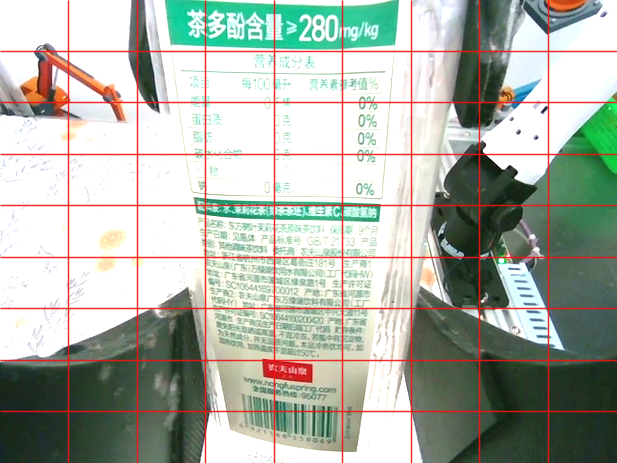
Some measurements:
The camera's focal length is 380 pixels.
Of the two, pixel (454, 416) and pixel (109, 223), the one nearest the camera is pixel (454, 416).
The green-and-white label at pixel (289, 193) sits 73 mm from the camera.
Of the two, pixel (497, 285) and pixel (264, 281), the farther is pixel (497, 285).
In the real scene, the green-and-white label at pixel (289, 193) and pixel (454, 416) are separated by 55 mm, point to point.
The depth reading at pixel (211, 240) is 78 mm.
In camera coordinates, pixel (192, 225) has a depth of 78 mm.
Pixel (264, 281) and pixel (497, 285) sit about 477 mm from each other.
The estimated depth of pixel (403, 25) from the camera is 62 mm.
